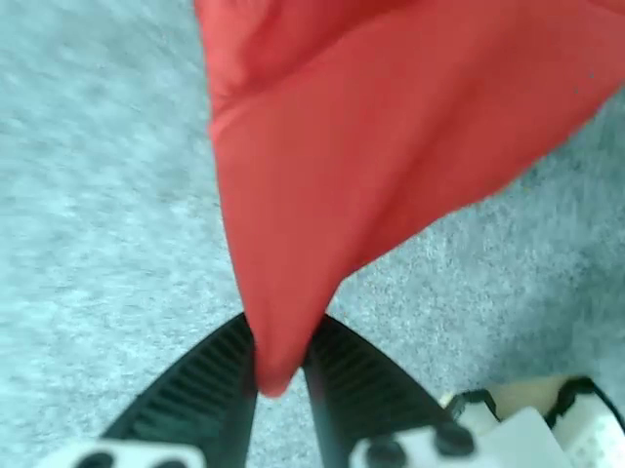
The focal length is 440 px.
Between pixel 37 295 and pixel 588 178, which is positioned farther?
pixel 37 295

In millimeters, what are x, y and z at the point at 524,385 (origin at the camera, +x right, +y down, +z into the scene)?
(108, 76, 223)

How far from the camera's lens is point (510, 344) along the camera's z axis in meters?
0.211

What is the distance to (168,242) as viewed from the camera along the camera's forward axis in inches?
7.69

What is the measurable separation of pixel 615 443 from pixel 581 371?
40mm

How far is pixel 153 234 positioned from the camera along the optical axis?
0.194m

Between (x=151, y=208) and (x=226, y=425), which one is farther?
(x=151, y=208)

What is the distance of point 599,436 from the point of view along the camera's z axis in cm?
21.4

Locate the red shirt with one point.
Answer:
(392,126)

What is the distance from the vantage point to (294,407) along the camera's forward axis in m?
0.230

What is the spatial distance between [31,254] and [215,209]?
8.7cm

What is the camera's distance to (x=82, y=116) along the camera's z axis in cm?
17.5

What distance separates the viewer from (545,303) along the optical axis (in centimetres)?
20.3

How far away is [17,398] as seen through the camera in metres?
0.231

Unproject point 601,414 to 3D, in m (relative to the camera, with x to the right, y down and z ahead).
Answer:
(0.141, 0.088, 0.214)

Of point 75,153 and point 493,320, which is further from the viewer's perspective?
point 493,320

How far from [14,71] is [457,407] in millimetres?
247

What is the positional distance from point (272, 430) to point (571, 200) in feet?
0.602
